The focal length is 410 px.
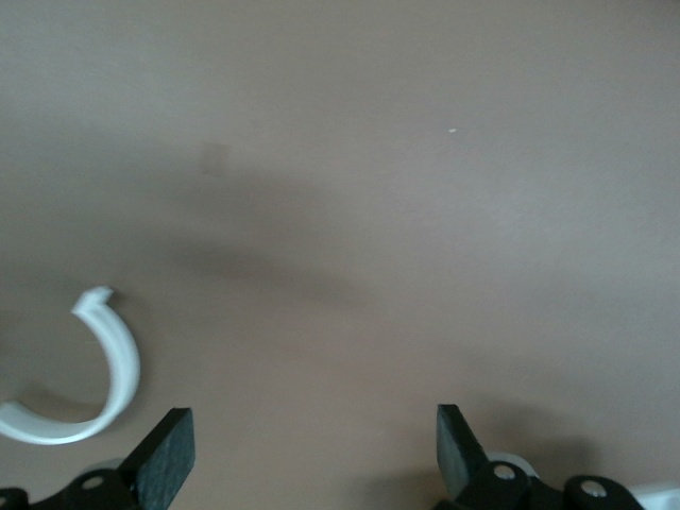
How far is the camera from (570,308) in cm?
39.2

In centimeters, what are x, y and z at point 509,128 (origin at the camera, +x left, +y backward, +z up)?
(-14.7, -36.3, 11.7)

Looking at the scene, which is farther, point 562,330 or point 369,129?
point 562,330

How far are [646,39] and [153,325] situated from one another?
1.691 ft

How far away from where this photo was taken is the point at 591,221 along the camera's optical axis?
1.235 ft

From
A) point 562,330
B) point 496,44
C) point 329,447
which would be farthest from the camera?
point 329,447

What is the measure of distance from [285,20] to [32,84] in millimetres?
234

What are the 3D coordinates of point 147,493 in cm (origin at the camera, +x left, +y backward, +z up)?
(5.6, -11.6, -6.6)

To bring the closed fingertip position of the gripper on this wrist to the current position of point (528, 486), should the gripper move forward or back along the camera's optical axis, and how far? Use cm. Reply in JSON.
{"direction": "back", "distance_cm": 6.5}

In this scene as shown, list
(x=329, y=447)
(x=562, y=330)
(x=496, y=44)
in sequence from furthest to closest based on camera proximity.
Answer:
(x=329, y=447) → (x=562, y=330) → (x=496, y=44)

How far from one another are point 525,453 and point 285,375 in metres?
0.261

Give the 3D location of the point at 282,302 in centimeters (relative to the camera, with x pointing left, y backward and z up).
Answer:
(5.9, -39.9, -4.1)

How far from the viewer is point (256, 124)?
0.368 metres

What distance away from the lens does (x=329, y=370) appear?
16.19 inches

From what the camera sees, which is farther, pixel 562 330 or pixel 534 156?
pixel 562 330

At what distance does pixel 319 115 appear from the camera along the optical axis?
14.38 inches

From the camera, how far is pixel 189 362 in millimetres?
414

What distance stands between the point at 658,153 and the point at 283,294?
364 millimetres

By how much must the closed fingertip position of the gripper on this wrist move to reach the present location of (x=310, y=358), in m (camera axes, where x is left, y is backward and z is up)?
(0.022, -0.245, -0.036)

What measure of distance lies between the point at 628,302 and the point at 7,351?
0.617m

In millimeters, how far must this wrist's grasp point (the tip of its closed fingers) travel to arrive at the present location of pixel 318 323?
238

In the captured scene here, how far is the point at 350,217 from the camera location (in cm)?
38.2

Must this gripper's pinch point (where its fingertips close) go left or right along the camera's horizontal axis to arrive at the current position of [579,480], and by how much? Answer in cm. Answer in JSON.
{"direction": "right", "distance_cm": 6.7}

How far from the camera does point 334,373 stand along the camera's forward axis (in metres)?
0.412

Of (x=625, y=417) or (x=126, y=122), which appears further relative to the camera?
(x=625, y=417)

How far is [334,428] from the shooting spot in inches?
16.67

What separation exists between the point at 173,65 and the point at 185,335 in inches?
9.90
